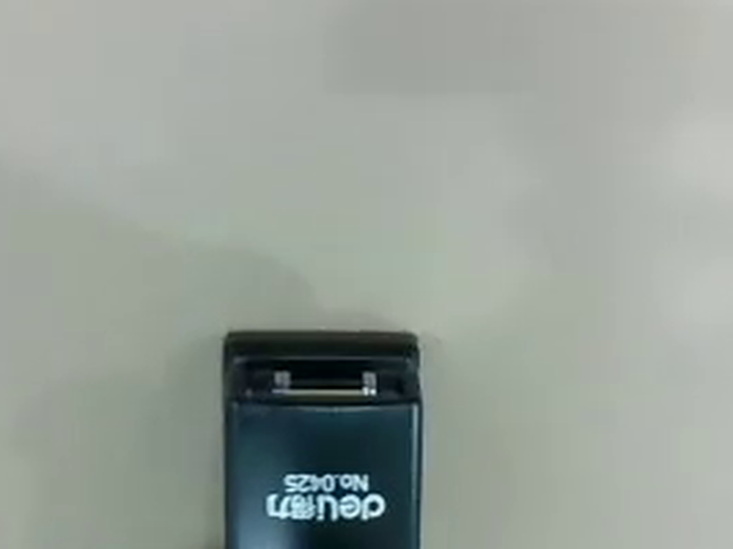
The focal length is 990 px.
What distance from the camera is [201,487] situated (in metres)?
0.17

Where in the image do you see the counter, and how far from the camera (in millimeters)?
(720, 138), 166 millimeters

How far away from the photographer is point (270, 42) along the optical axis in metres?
0.16

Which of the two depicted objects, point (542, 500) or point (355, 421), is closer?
point (355, 421)

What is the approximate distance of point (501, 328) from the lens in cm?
16.9

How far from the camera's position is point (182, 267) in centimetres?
16.2

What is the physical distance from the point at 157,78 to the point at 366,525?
78 millimetres

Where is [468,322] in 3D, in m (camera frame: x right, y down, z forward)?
(0.017, 0.008, 0.168)

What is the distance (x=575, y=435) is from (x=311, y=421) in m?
0.06

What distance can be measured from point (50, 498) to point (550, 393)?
91 mm

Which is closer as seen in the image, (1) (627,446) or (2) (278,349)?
(2) (278,349)

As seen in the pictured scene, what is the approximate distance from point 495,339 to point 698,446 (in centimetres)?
4.5

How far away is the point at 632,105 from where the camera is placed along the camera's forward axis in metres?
0.16

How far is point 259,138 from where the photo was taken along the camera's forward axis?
0.524 ft

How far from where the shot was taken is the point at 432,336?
168 mm

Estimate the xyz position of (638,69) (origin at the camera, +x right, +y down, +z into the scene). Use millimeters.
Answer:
(46, -35, 163)

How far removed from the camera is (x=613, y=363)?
0.564 feet

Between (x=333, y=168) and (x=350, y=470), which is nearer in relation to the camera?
(x=350, y=470)
